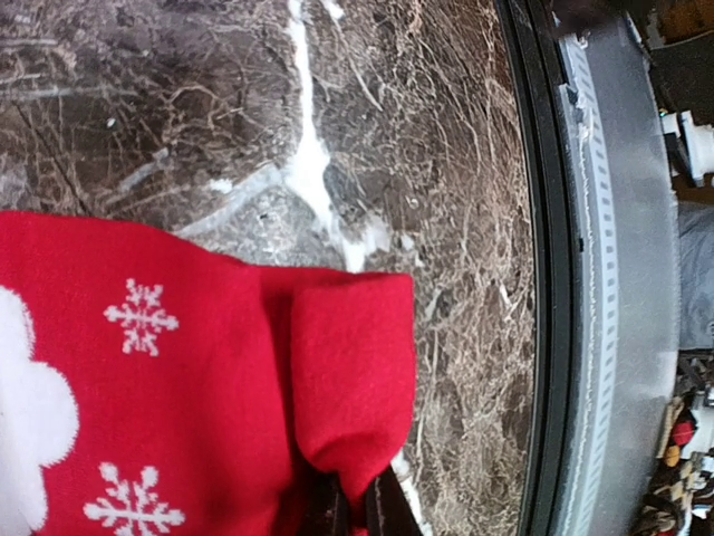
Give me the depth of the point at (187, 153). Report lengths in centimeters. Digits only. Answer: 8.0
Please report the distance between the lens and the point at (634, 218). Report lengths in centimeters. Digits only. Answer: 26.2
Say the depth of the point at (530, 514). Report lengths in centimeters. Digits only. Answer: 16.8
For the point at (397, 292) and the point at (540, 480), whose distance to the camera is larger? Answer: point at (540, 480)
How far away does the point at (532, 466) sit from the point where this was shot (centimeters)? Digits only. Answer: 16.4
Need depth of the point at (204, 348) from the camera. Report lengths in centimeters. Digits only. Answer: 7.4
